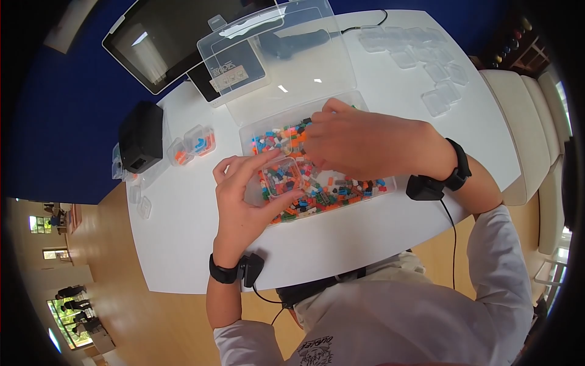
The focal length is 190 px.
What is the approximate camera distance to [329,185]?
0.318 m

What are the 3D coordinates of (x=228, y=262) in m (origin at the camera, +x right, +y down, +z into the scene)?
(-0.101, 0.123, 0.263)

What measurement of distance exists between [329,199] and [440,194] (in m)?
0.185

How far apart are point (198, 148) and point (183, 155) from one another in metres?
0.047

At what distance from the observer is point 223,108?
388 millimetres

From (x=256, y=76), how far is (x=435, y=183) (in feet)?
1.241

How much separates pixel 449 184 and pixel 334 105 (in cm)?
18.7

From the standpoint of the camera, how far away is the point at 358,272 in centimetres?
36.6

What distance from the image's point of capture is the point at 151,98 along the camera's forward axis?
0.428 metres

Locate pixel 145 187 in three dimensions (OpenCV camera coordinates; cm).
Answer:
(-44.5, 0.9, 43.2)

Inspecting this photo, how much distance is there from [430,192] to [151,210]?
64.5cm

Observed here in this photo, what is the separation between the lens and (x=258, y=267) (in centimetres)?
29.5

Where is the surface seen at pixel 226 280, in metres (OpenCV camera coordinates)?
(-0.111, 0.159, 0.266)

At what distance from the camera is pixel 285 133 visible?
1.113 ft

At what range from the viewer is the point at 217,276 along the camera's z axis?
26.7 cm

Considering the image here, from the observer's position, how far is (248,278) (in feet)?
0.970

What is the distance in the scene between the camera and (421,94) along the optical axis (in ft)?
0.947
